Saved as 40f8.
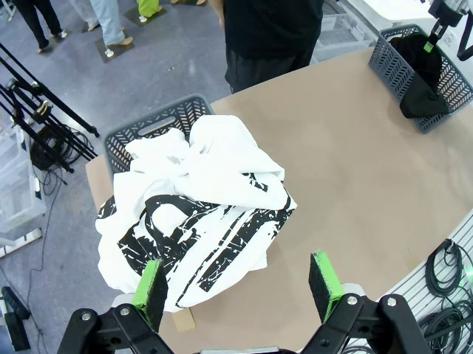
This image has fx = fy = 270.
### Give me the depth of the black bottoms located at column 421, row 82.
Approximately 20.6 inches

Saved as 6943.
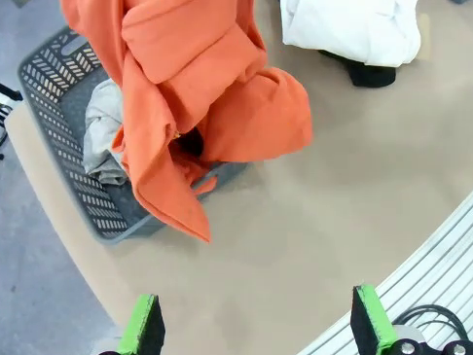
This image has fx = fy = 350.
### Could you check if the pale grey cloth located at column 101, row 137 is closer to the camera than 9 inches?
No

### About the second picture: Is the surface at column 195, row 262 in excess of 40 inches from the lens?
No

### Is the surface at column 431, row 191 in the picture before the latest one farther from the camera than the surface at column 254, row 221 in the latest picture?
Yes

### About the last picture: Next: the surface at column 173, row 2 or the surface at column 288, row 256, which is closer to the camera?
The surface at column 173, row 2

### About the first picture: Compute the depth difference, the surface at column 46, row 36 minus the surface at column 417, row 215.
Approximately 58.9 inches

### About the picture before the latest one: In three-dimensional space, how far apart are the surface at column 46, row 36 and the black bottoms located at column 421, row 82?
Approximately 125.0 inches

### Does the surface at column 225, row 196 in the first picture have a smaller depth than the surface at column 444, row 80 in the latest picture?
Yes

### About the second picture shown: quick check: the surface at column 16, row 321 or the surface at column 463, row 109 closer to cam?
The surface at column 463, row 109

